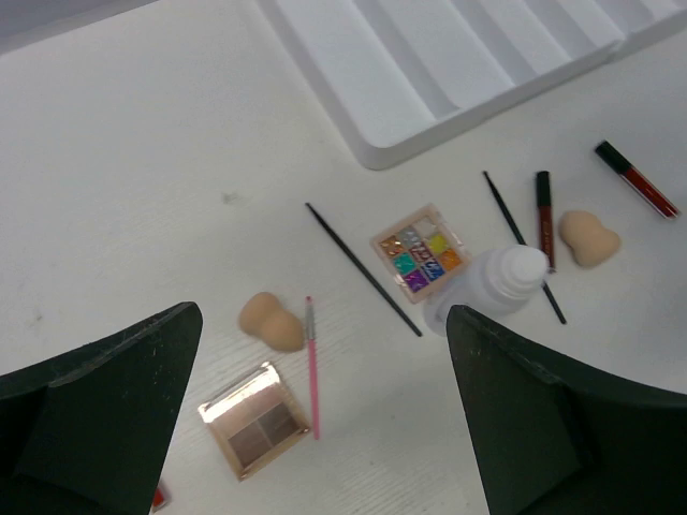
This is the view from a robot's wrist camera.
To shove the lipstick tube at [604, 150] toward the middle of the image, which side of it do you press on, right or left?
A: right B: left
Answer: A
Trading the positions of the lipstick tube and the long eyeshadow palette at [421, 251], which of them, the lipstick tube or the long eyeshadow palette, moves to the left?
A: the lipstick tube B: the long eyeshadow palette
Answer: A
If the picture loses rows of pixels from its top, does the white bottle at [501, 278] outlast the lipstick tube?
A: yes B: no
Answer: A
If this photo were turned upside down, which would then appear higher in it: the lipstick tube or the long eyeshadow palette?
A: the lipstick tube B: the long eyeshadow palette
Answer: B
